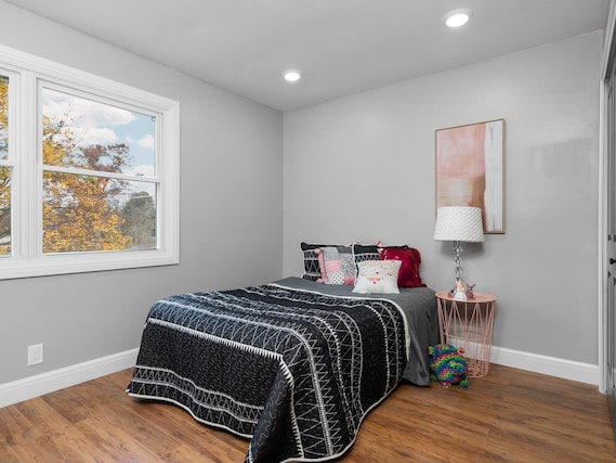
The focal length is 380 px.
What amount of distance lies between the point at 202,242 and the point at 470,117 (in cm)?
264

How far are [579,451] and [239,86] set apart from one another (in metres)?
3.71

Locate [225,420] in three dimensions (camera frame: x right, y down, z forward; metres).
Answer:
(-0.44, 1.00, 2.01)

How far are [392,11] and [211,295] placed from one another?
2.28 m

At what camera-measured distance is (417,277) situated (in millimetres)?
3274

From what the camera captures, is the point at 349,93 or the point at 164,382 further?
the point at 349,93

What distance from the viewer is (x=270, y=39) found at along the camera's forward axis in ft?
9.20

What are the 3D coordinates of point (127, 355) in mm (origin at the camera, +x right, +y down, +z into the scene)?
(-1447, 988, 3020)

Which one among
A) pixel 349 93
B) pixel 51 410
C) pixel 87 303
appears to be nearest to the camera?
pixel 51 410

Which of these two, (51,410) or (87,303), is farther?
(87,303)

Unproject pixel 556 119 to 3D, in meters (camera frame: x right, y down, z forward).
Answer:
(1.86, -0.83, 2.78)

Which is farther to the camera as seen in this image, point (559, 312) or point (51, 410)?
point (559, 312)

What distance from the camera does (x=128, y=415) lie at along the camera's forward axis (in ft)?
7.31

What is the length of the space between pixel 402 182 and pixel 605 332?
1.90 metres

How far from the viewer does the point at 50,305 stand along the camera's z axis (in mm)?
2584

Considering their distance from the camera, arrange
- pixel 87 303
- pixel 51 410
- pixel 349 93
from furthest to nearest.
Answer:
1. pixel 349 93
2. pixel 87 303
3. pixel 51 410

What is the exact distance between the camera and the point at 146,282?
10.3 ft

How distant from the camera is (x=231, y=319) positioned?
2.17m

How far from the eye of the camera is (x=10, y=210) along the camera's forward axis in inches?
97.2

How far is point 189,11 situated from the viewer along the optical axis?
96.9 inches

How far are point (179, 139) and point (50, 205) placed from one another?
114cm

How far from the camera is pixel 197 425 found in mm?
2120

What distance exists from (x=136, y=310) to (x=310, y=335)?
1828mm
